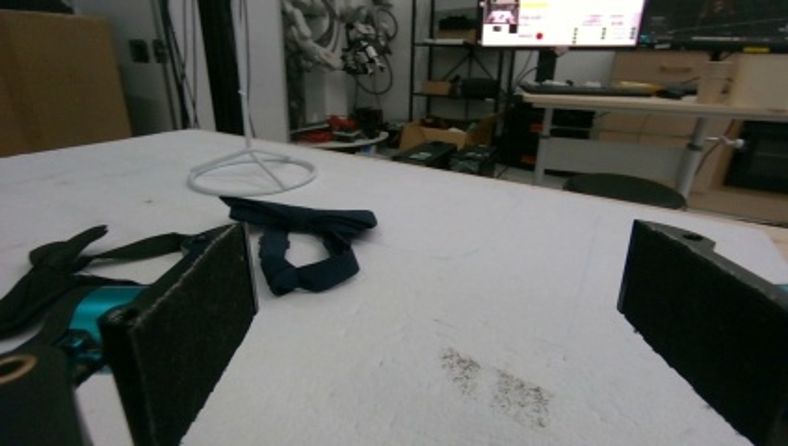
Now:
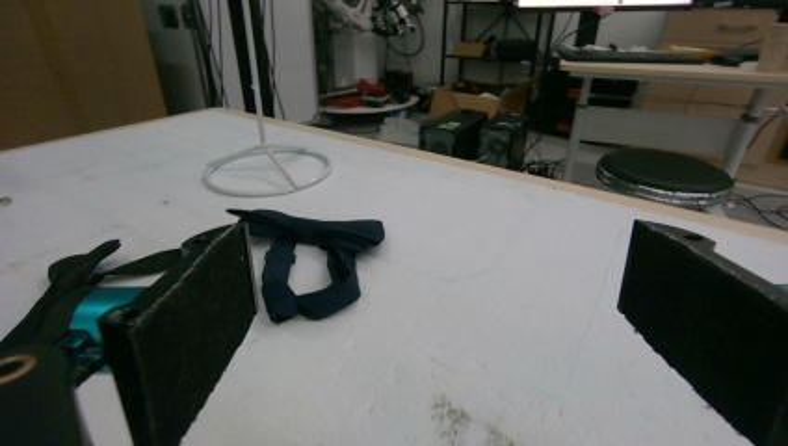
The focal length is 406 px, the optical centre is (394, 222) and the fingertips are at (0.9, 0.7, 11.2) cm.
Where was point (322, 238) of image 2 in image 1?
[316, 224]
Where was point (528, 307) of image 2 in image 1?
[522, 277]
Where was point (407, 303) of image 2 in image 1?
[406, 277]
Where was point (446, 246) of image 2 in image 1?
[437, 231]
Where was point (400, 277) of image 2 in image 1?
[395, 257]
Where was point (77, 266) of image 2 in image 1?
[60, 249]
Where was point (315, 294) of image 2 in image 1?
[314, 265]
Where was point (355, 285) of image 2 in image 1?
[353, 260]
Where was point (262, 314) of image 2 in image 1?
[263, 288]
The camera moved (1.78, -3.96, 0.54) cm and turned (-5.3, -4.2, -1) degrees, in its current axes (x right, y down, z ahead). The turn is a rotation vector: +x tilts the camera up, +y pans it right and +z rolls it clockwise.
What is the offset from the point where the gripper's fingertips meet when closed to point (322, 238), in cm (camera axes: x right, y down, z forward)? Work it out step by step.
Same point in image 1: (316, 224)
Lens distortion: small
With the camera's turn undone = (316, 224) rotated by (5.3, 4.2, 1) degrees = (347, 185)
Disparity in y = 185 − 238 = -53 px
Pixels from centre = 185 − 222 = -37 px
Depth = (focal length × move down − pixels from centre × move ahead) ÷ disparity = (406 × (-3.96) − (-37) × 0.54) ÷ (-53) = (-1607.76 − (-19.98)) ÷ (-53) = -1587.78 ÷ (-53) = 30.0 cm
Right of the camera = (x − centre x) × depth ÷ focal length = (322 − 394) × 30.0 ÷ 406 = -5.3 cm
Down from the camera = (y − centre y) × depth ÷ focal length = (238 − 222) × 30.0 ÷ 406 = 1.2 cm
From the fingertips = (right, down, depth) − fingertips = (-5.3, 1.2, 30.0) − (0.9, 0.7, 11.2) = (-6.2, 0.5, 18.8) cm
Between the fingers? no
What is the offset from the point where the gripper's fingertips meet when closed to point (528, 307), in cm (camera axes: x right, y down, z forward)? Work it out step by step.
Same point in image 1: (522, 277)
Lens distortion: small
With the camera's turn undone = (522, 277) rotated by (5.3, 4.2, 1) degrees = (554, 243)
Disparity in y = 243 − 307 = -64 px
Pixels from centre = 243 − 222 = 21 px
Depth = (focal length × move down − pixels from centre × move ahead) ÷ disparity = (406 × (-3.96) − 21 × 0.54) ÷ (-64) = (-1607.76 − 11.34) ÷ (-64) = -1619.1 ÷ (-64) = 25.3 cm
Right of the camera = (x − centre x) × depth ÷ focal length = (528 − 394) × 25.3 ÷ 406 = 8.4 cm
Down from the camera = (y − centre y) × depth ÷ focal length = (307 − 222) × 25.3 ÷ 406 = 5.3 cm
From the fingertips = (right, down, depth) − fingertips = (8.4, 5.3, 25.3) − (0.9, 0.7, 11.2) = (7.5, 4.6, 14.1) cm
Between the fingers? no
